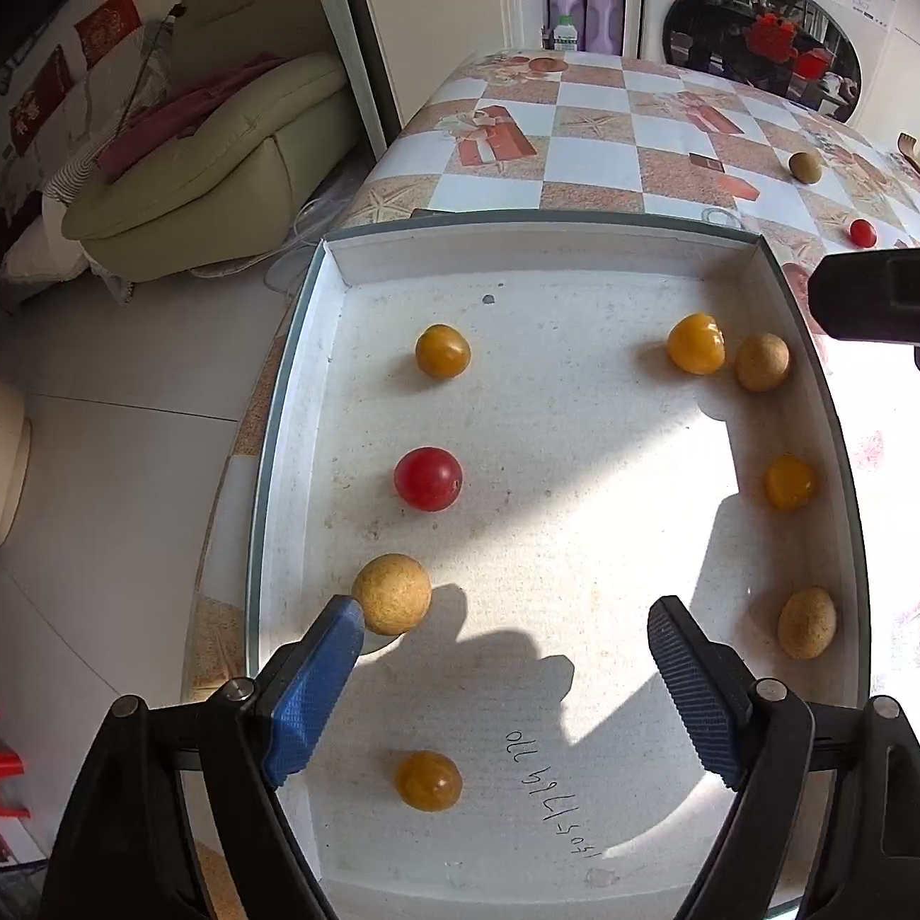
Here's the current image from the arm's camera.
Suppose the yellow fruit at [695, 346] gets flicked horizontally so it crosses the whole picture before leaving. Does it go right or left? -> left
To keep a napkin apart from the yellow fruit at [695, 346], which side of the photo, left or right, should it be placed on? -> left
